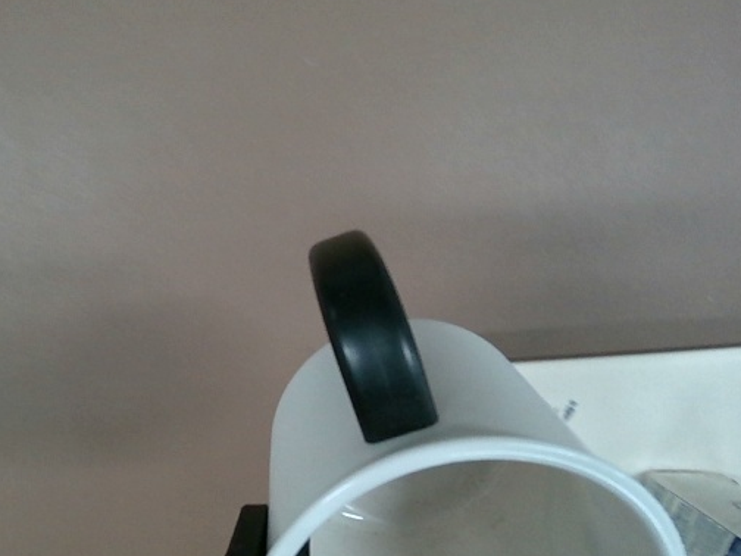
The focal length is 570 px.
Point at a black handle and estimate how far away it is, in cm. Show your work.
Position in the image: (358, 299)
Edge pixels: (337, 236), (402, 432)
Size in the image = sqrt((402 - 337)**2 + (432 - 236)**2) = 206 px
Real size ~ 4.6 cm
Distance from the camera = focal length * real size / size in the image = 570 * 4.6 / 206 = 12.7 cm
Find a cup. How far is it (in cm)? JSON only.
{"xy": [449, 428], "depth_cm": 11.8}
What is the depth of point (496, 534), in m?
0.190
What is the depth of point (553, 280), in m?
0.409
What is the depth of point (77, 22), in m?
0.345
